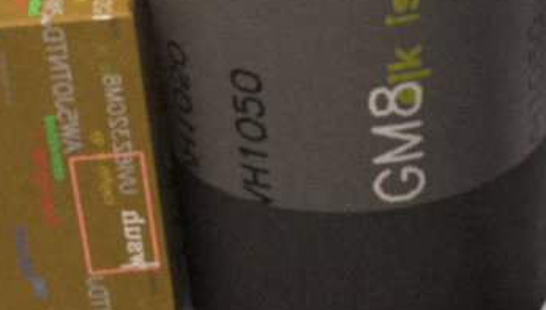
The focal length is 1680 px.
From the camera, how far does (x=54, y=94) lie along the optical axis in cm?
29.8

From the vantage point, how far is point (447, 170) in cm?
29.8

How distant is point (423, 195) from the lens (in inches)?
11.77

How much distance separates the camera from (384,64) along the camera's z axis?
285 millimetres

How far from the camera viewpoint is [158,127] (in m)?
0.326

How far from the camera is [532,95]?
1.006 feet

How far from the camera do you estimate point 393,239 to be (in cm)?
30.3
